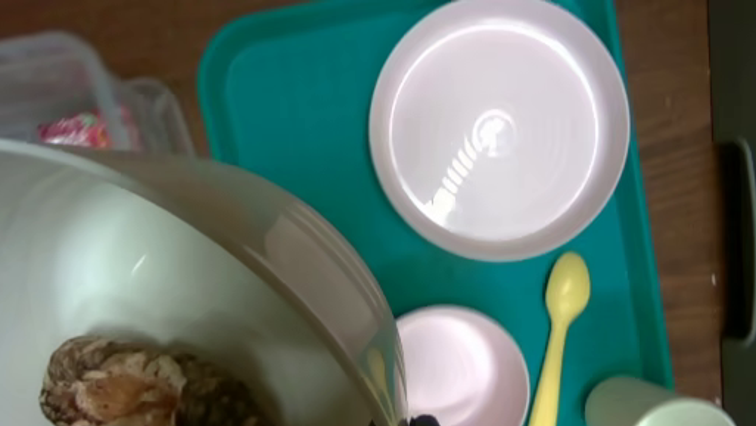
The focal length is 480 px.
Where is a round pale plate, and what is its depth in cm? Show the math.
Pixel: (500, 126)
Edge pixels: (370, 130), (628, 130)
Size in the image = 628 - 370 = 258 px
True size ≈ 18.5 cm
Distance from the camera = focal length × true size / size in the image = 480 × 18.5 / 258 = 34.4 cm
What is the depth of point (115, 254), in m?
0.129
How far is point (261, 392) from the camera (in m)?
0.144
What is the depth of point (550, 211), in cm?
35.8
